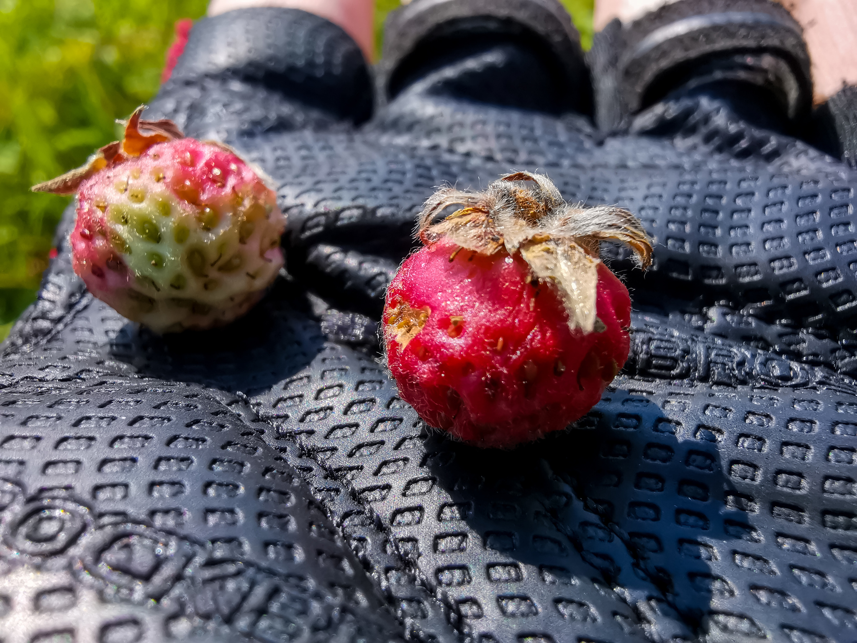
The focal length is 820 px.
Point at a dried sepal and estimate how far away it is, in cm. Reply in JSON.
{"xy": [538, 235], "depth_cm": 5.6}
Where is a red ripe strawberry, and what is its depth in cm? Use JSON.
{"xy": [509, 311], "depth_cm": 5.5}
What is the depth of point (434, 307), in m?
0.06
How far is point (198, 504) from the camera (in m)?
0.06
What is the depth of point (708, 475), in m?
0.06
